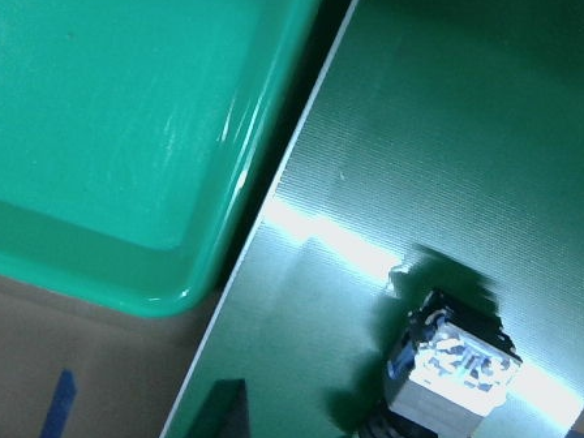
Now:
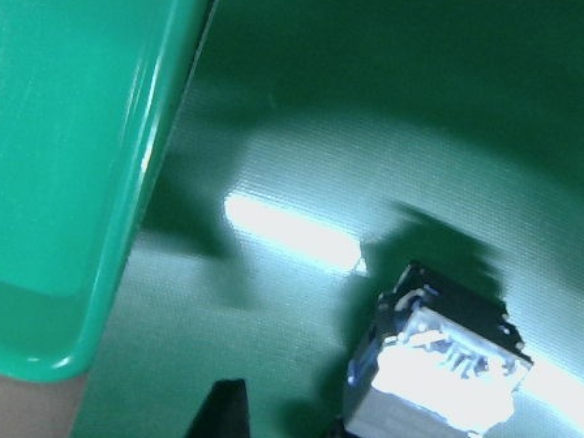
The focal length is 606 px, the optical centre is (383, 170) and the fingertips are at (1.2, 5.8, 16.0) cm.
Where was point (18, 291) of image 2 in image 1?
[127, 245]
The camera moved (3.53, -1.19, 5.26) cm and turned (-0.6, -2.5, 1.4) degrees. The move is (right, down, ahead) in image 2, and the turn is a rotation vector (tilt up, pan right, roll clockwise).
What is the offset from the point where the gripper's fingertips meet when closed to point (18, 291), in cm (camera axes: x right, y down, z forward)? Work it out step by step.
In image 1: (127, 245)
Lens distortion: small
Corrected for the turn = (127, 245) rotated by (0.6, 2.5, -1.4) degrees = (160, 243)
Disparity in x = 160 - 18 = 142 px
Pixels from centre = 160 - 383 = -223 px
Depth = (focal length * move right - pixels from centre * move ahead) / disparity = (606 * 3.53 - (-223) * 5.26) / 142 = (2139.18 - (-1172.98)) / 142 = 3312.16 / 142 = 23.3 cm
Right of the camera = (x - centre x) * depth / focal length = (18 - 383) * 23.3 / 606 = -14.0 cm
Down from the camera = (y - centre y) * depth / focal length = (291 - 170) * 23.3 / 606 = 4.7 cm
Offset = (right, down, depth) - fingertips = (-14.0, 4.7, 23.3) - (1.2, 5.8, 16.0) = (-15.2, -1.1, 7.3) cm
If I closed now, would that point be between the fingertips? no
